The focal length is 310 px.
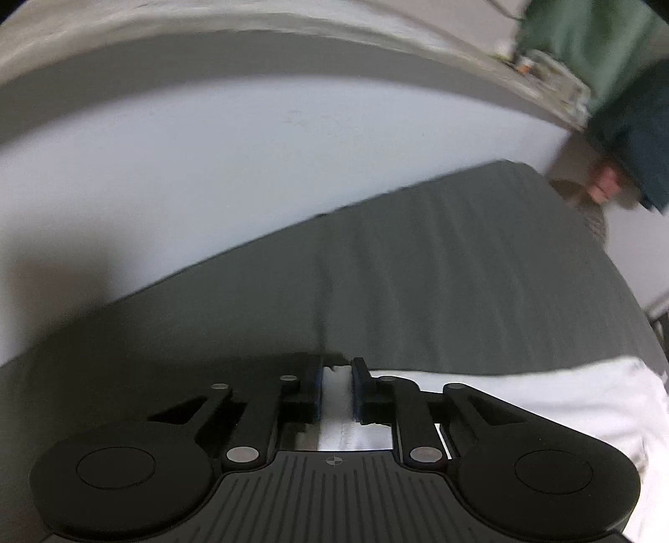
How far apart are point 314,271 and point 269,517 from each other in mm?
155

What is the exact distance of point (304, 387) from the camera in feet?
0.388

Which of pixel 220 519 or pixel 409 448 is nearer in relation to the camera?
pixel 220 519

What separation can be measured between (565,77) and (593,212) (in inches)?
35.17

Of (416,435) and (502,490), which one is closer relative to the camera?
(502,490)

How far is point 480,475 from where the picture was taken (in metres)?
0.060

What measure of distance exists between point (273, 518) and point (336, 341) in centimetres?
12.4

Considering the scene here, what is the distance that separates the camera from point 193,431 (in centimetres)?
7.4

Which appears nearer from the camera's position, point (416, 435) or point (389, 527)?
point (389, 527)

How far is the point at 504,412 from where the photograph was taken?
0.088 metres

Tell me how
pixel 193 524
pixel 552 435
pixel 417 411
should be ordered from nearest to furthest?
1. pixel 193 524
2. pixel 552 435
3. pixel 417 411

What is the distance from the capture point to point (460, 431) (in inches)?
3.22

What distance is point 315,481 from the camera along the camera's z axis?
0.203 feet

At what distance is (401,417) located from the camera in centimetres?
8.7

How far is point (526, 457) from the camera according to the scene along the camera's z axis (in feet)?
0.203

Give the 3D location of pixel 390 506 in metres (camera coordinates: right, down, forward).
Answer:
(0.012, 0.044, 0.054)

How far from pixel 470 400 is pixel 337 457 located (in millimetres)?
53

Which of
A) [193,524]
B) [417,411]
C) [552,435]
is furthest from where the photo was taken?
[417,411]

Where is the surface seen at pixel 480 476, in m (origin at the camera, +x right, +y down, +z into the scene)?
(0.035, 0.043, 0.059)

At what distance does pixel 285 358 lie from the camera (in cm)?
16.0

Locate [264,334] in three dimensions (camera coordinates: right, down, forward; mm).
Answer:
(-36, 23, 166)

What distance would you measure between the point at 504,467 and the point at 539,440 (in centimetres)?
1.6

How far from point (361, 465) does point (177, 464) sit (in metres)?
0.044
